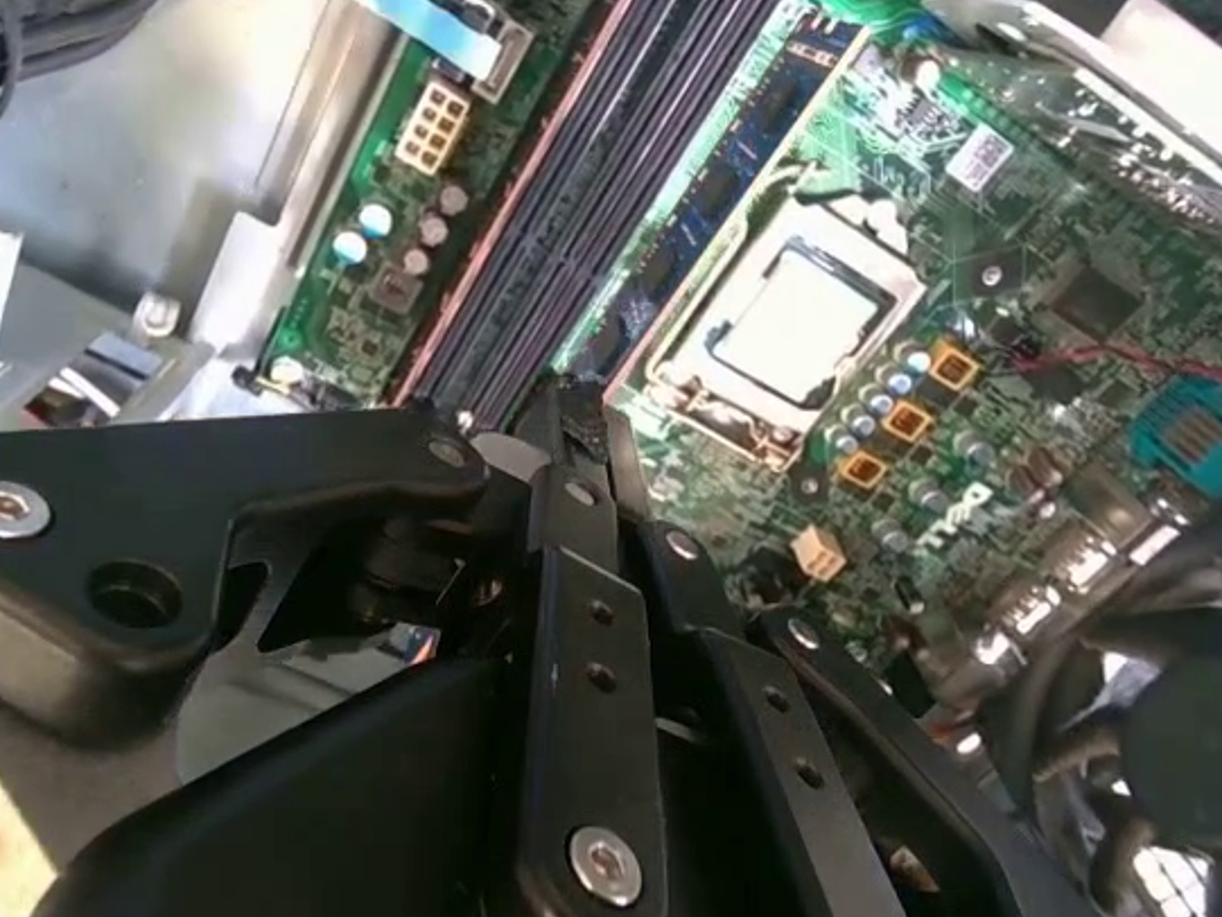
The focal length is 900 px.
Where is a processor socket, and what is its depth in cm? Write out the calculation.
Pixel: (796, 326)
Edge pixels: (703, 431), (884, 202)
Size in pixels = sqrt((884 - 703)^2 + (431 - 202)^2) = 292 px
Actual size ≈ 7.5 cm
Distance = focal length * actual size / size in pixels = 900 * 7.5 / 292 = 23.1 cm
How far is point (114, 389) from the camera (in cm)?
24.0
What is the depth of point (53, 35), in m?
0.206
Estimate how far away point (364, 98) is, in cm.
22.0
